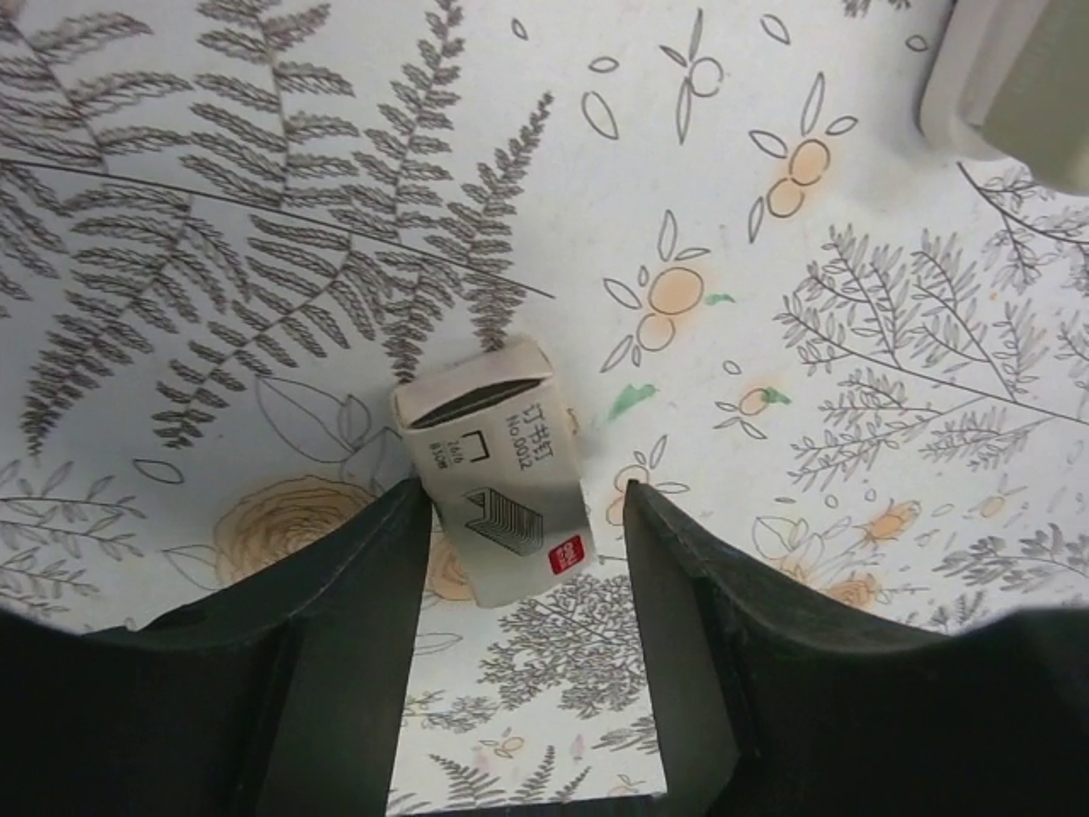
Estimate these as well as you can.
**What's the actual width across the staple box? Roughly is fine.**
3 centimeters

